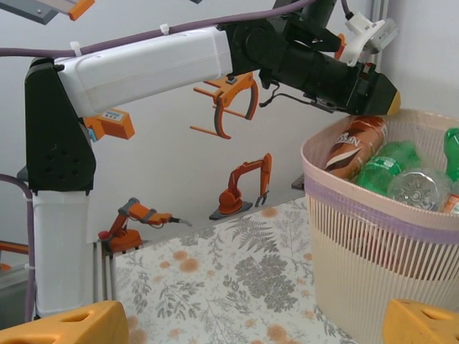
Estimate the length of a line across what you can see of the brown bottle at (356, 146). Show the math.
Real span: about 5.3 cm
Opposite edges: (341, 134), (369, 157)
Apparent span = sqrt((369 - 341)^2 + (157 - 134)^2) = 36 px
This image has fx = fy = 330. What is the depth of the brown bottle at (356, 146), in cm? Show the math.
Distance from the camera = focal length * real span / apparent span = 330 * 5.3 / 36 = 48.6 cm
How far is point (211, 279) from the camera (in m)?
0.664
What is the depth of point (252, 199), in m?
0.910
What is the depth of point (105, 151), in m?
0.693
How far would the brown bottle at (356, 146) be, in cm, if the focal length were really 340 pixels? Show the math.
Distance from the camera = focal length * real span / apparent span = 340 * 5.3 / 36 = 50.1 cm
